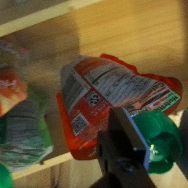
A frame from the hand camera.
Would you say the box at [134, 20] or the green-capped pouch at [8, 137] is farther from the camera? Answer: the box
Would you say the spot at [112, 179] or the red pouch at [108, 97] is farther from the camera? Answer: the red pouch at [108, 97]
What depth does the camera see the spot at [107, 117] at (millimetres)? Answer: 193mm
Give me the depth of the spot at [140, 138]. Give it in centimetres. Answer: 13cm
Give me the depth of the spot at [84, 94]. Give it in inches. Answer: 9in
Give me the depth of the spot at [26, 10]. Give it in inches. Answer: 10in
